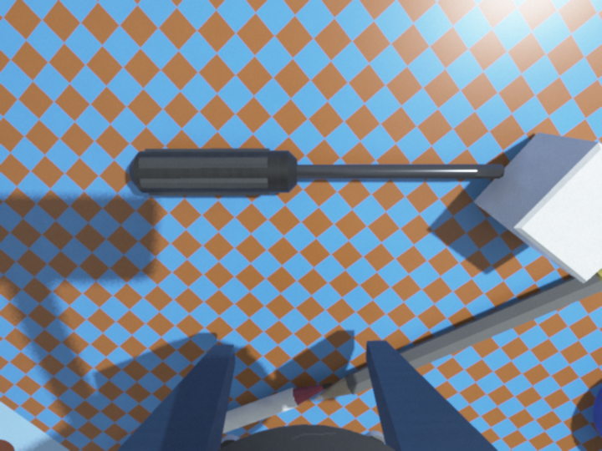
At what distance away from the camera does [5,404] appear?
0.613 ft

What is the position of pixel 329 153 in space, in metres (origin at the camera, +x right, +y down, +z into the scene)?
(0.011, -0.028, 0.142)

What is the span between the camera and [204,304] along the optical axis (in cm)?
16.5

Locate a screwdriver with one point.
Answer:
[267,171]

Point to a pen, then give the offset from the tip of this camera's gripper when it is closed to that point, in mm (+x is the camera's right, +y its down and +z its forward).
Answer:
(270, 406), offset (-14, 34, 23)

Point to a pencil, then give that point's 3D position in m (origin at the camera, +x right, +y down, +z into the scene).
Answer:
[478, 330], at (0.075, 0.044, 0.157)

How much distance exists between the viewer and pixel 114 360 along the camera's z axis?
0.579 feet

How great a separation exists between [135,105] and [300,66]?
6.3 cm

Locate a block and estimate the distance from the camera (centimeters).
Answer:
(553, 201), 11.3 centimeters

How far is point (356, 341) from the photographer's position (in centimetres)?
17.0

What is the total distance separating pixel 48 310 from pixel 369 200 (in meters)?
0.150

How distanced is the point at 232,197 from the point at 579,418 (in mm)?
197

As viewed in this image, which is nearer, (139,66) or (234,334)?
(139,66)

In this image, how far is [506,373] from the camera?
6.85 inches

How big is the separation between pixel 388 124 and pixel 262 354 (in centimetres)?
11.5

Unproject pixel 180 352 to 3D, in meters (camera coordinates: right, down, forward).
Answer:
(-0.056, 0.060, 0.174)

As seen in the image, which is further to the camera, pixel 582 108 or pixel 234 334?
pixel 234 334

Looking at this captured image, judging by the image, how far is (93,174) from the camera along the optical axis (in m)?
0.147

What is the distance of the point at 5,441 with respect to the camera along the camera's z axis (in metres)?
0.196

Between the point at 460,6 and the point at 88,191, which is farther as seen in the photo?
the point at 88,191

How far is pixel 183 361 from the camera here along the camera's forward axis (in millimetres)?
176
